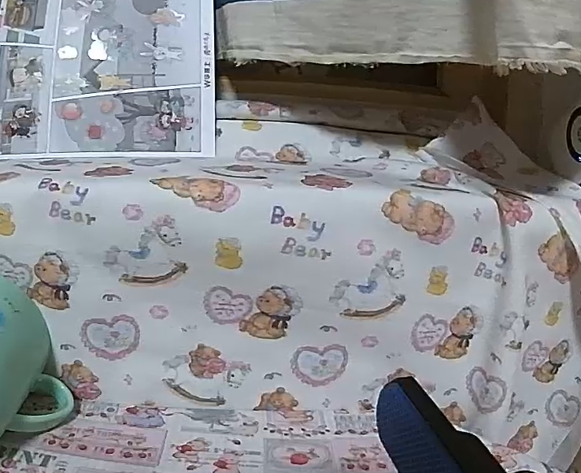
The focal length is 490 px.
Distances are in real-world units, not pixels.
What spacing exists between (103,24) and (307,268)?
25.2cm

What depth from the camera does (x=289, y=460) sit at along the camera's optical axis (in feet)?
0.862

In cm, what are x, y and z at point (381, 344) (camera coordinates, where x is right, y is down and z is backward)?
(6.0, 6.8, -30.4)

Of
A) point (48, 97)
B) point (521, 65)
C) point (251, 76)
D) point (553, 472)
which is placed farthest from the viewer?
point (251, 76)

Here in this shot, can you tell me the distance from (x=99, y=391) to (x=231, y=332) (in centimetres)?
9.8

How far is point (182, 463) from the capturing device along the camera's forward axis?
0.249 m

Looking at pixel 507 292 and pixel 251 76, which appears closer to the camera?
pixel 507 292

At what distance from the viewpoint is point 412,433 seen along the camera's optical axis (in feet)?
0.321

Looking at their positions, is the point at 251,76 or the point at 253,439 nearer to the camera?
the point at 253,439

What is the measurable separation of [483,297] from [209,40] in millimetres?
278

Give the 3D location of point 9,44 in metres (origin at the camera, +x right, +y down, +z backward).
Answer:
(-0.220, -0.160, -0.323)

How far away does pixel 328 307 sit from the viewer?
0.952 ft

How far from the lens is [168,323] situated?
283 mm

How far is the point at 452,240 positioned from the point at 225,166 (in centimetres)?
15.6

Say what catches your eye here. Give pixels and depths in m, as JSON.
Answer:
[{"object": "comic sheet", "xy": [83, 71], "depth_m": 0.336}]

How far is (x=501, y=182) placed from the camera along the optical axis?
0.337 metres

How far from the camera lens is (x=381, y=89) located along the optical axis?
15.98 inches

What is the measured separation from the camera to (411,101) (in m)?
0.411
